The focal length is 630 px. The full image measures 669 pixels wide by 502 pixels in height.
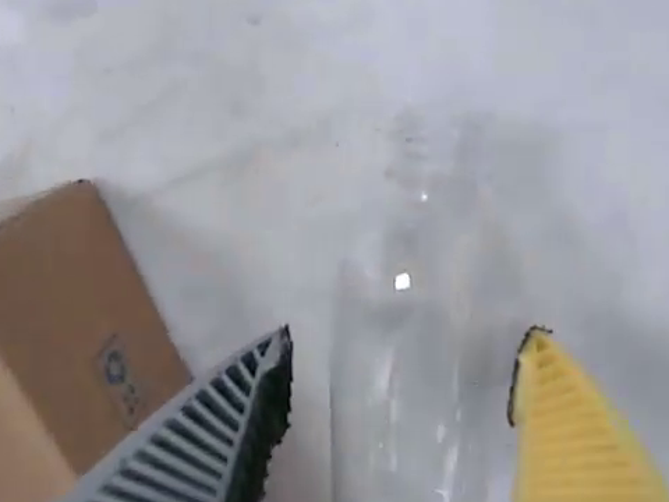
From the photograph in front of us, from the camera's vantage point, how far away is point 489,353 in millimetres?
163

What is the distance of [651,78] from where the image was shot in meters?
0.14

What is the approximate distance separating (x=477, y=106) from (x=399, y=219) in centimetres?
3.2

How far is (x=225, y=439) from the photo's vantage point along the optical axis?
10.0cm

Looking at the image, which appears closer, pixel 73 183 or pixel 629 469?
pixel 629 469

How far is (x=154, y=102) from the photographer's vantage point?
150 mm

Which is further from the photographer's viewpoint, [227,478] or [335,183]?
[335,183]

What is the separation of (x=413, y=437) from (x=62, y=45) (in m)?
0.13

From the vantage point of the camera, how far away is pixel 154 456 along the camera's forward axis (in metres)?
0.09

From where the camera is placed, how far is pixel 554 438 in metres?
0.10

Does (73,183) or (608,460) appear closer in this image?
(608,460)

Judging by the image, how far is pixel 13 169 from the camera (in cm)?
16.0

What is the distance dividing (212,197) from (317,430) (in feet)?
0.23

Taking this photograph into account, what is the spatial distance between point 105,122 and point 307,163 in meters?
0.05

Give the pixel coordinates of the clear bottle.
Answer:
(416,379)

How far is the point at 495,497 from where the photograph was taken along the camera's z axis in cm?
17.8

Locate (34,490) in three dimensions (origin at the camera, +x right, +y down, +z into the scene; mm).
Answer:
(-91, 73, 193)

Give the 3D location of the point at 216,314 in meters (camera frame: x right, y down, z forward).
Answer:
(-0.031, 0.017, 0.168)
